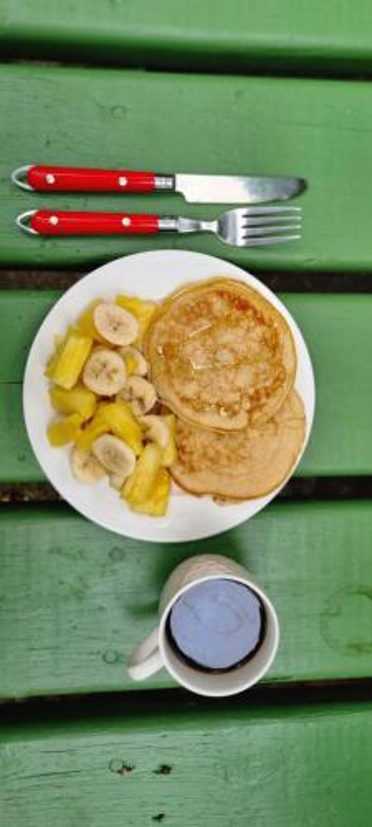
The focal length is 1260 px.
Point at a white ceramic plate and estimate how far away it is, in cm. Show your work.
Pixel: (40, 409)
Edge pixels: (139, 538), (143, 253)
Size in the image = sqrt((143 - 139)^2 + (538 - 253)^2) = 285 px
Real size: about 20.7 cm
Depth = focal length * real size / size in the image = 1260 * 20.7 / 285 = 91.5 cm
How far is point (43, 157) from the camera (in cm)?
94.3
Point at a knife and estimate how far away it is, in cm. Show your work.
Pixel: (164, 182)
Edge pixels: (12, 176), (303, 189)
Size in the image = sqrt((303 - 12)^2 + (189 - 176)^2) = 291 px
Real size: about 21.9 cm
Depth = focal length * real size / size in the image = 1260 * 21.9 / 291 = 94.8 cm
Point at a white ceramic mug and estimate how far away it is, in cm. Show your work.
Pixel: (186, 670)
Edge pixels: (182, 685), (233, 561)
Size in the image = sqrt((233 - 182)^2 + (685 - 561)^2) = 134 px
Real size: about 9.4 cm
Depth = focal length * real size / size in the image = 1260 * 9.4 / 134 = 88.4 cm
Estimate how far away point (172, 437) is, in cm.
92.6
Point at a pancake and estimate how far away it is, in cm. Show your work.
Pixel: (220, 354)
Edge pixels: (169, 298), (275, 412)
Size in the image = sqrt((275 - 169)^2 + (412 - 298)^2) = 156 px
Real size: about 11.7 cm
Depth = focal length * real size / size in the image = 1260 * 11.7 / 156 = 94.5 cm
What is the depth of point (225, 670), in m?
0.898
